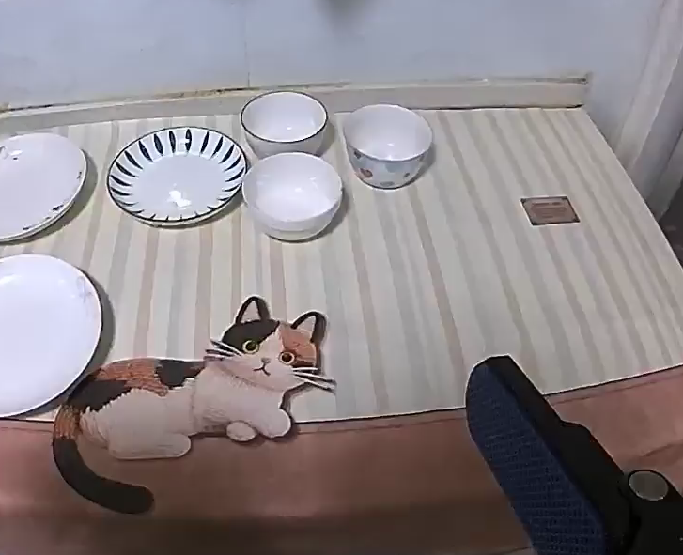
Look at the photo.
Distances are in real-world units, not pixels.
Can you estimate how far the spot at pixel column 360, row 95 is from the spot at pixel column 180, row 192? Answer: 299 millimetres
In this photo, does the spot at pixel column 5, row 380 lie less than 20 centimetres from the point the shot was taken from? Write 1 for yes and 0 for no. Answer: 0
